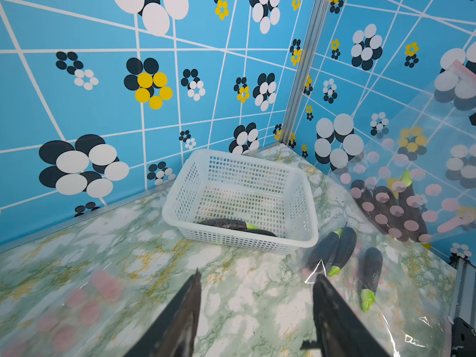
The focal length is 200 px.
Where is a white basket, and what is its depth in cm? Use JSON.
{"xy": [225, 185], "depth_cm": 66.1}
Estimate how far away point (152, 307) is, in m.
0.394
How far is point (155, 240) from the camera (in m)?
0.492
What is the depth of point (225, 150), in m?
0.777
